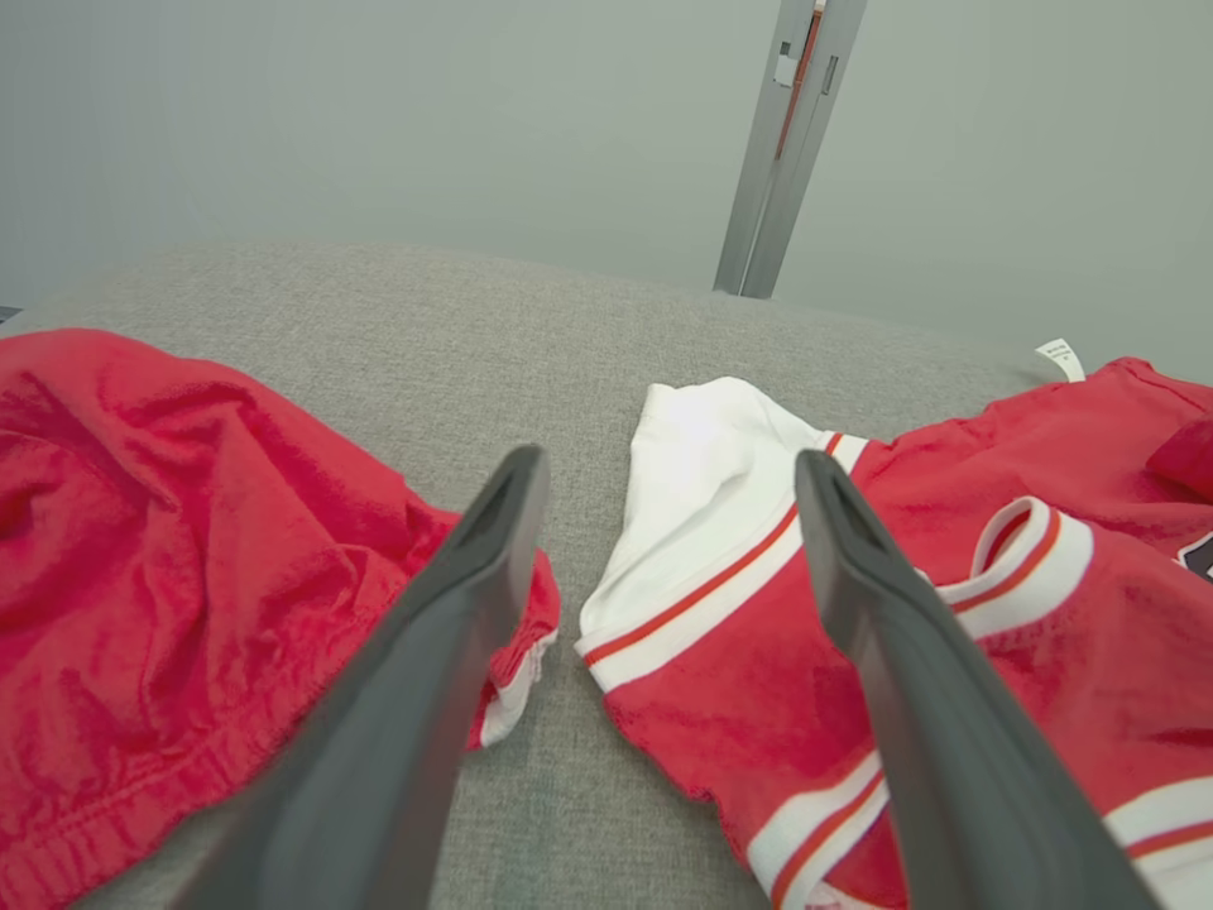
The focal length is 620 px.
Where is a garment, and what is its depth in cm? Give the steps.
Position in the image: (138, 551)
Opposite edges: (149, 348), (149, 851)
Span in pixels = 851 - 348 = 503 px
Actual span: about 12.7 cm
Distance from the camera = focal length * actual span / span in pixels = 620 * 12.7 / 503 = 15.7 cm
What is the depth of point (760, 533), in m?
0.226
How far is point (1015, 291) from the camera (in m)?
0.743
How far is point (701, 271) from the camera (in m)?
0.731
